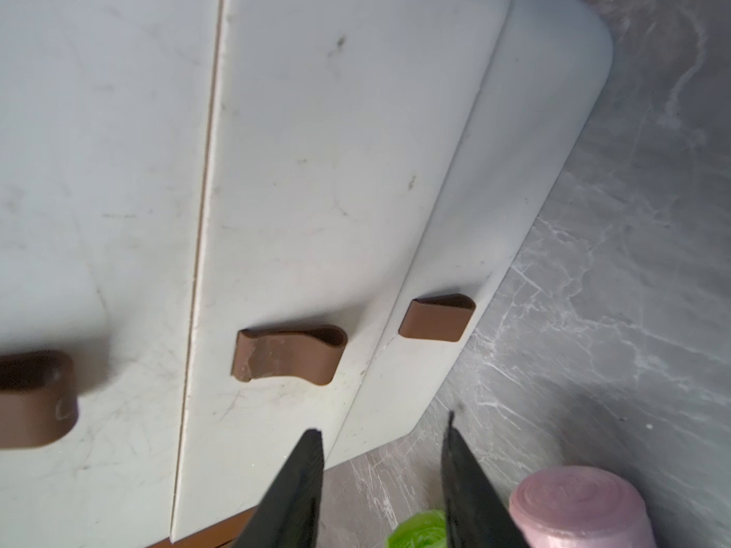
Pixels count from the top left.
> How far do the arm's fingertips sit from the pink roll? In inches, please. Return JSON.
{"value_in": 3.5}
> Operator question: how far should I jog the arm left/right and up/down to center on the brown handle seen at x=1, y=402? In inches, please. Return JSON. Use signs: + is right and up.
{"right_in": -3.5, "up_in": 0.9}
